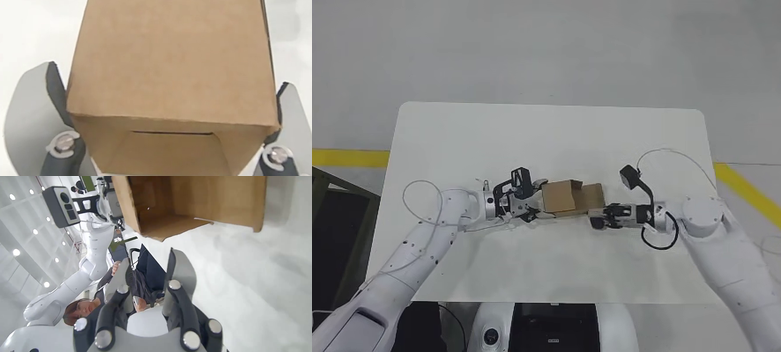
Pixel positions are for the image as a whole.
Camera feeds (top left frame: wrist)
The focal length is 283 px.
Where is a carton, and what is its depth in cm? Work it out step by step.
Pixel: (173, 42)
Edge pixels: (71, 68), (273, 68)
Size in pixels = 273 - 71 = 202 px
Actual size: about 7.6 cm
Depth = focal length * actual size / size in pixels = 283 * 7.6 / 202 = 10.6 cm
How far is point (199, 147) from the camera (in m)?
0.115
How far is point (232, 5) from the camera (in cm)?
12.7
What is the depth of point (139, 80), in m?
0.102
